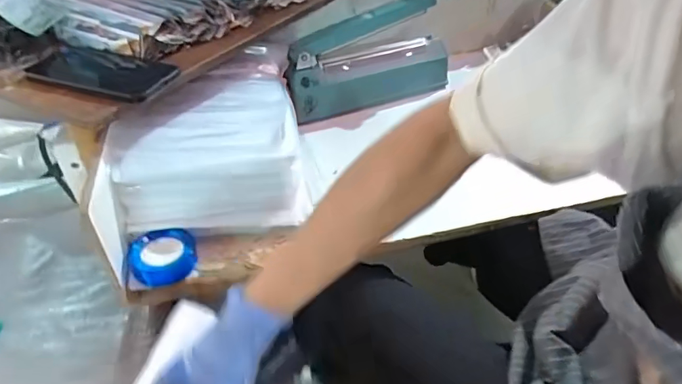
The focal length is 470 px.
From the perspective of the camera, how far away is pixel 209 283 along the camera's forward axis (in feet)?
1.76

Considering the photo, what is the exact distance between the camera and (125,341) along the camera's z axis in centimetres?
63.4

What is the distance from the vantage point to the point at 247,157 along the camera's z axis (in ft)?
1.86

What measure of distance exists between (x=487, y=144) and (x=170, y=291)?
387 mm

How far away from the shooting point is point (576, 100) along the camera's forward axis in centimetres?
25.1

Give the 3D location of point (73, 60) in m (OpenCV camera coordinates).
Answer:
(-0.335, -0.166, 0.617)

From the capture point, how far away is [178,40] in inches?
25.21

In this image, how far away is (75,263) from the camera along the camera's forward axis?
29.31 inches

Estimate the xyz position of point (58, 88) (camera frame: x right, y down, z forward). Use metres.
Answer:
(-0.323, -0.119, 0.563)

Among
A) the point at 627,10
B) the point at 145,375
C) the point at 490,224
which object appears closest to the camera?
the point at 627,10

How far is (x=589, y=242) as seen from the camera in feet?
1.79

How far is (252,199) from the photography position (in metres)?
0.58

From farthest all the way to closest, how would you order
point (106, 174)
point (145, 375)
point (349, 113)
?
point (349, 113), point (106, 174), point (145, 375)

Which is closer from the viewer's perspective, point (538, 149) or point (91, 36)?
point (538, 149)

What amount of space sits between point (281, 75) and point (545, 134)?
1.810 feet

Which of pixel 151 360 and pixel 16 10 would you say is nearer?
pixel 151 360

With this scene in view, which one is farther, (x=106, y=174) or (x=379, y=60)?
(x=379, y=60)

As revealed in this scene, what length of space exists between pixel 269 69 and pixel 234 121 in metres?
0.19

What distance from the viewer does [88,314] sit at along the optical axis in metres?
0.68

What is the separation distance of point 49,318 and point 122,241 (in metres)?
0.25

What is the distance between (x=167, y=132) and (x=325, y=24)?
0.46 metres

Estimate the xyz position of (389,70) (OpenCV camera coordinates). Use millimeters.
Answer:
(84, -208, 795)

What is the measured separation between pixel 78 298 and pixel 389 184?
1.856 ft
